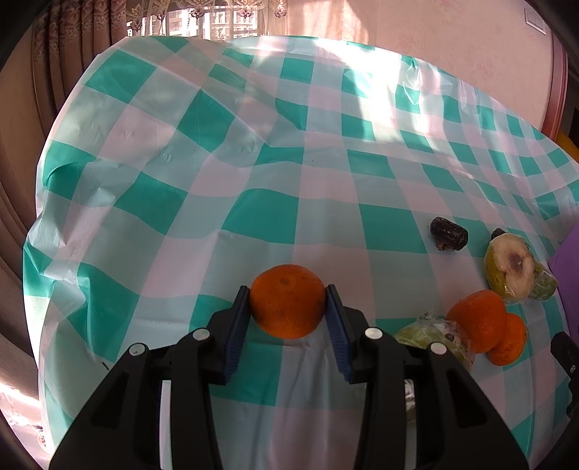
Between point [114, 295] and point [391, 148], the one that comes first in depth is point [114, 295].
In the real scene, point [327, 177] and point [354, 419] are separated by 9 inches, point to point.
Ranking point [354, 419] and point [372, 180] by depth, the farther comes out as point [372, 180].
